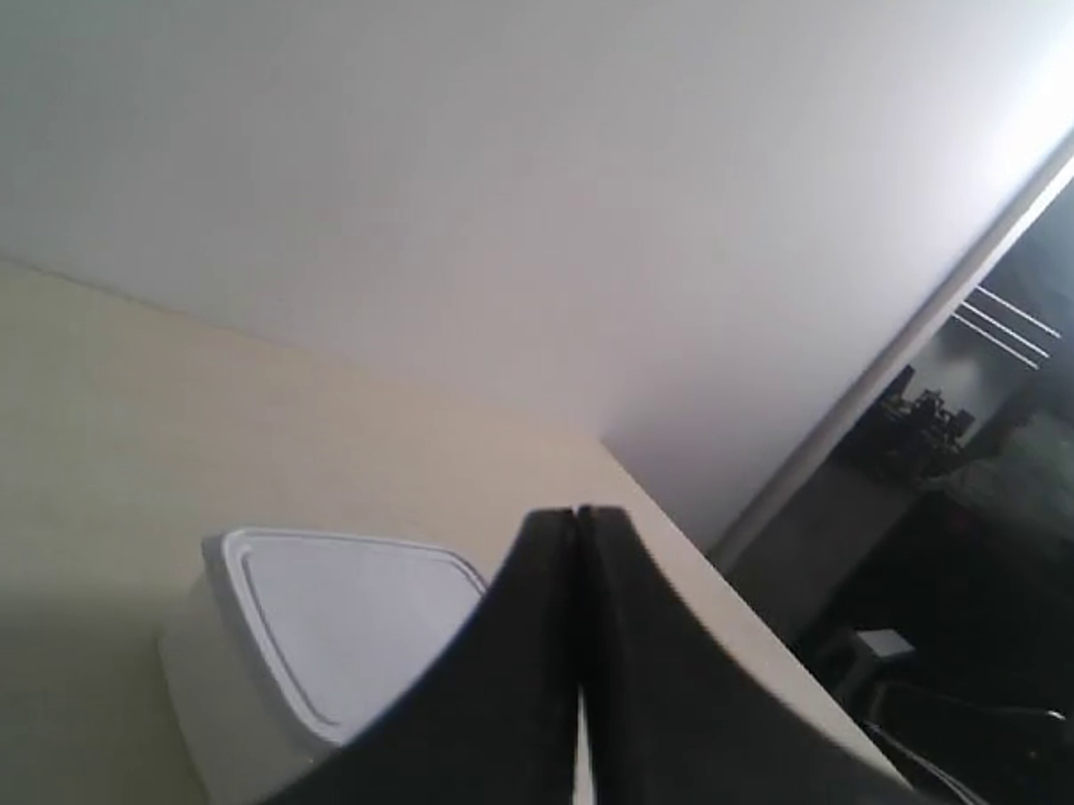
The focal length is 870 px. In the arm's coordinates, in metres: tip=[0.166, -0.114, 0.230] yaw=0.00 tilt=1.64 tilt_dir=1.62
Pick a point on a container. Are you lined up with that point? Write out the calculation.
Container: at (336, 619)
Spot straight below the gripper: below the picture
Error right in the picture: about 0.022 m
Error up in the picture: about 0.249 m
Picture right, in the arm's axes = (cos(yaw), sin(yaw)) = (cos(0.00), sin(0.00)) = (1.000, 0.000)
Picture up, in the arm's axes = (-sin(yaw), cos(yaw)) = (0.000, 1.000)
Move = error right * picture right + error up * picture up = 0.022 * (1.000, 0.000) + 0.249 * (0.000, 1.000) = (0.022, 0.249) m
Target = tip + move = (0.166, -0.114) + (0.022, 0.249) = (0.188, 0.135) m
Length of the move = sqrt(0.022^2 + 0.249^2) = 0.250 m
Lined up (within 0.02 m)? 0.250 >= 0.02, so no
